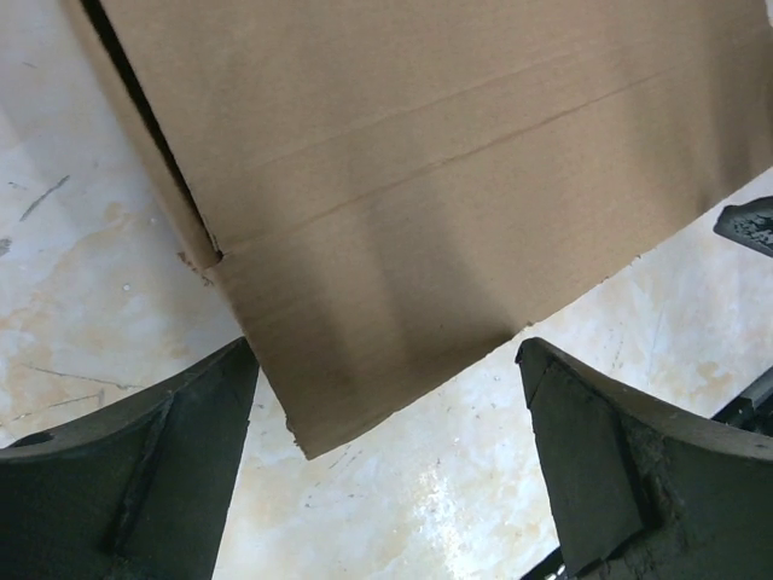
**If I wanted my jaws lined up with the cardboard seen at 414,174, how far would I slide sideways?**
For the cardboard seen at 414,174: 5 mm to the right.

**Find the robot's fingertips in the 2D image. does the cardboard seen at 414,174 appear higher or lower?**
The cardboard seen at 414,174 is higher in the 2D image.

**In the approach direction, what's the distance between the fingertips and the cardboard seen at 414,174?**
Close to 28 mm.

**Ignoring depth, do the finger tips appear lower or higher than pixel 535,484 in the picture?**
In the picture, the finger tips appear higher than pixel 535,484.

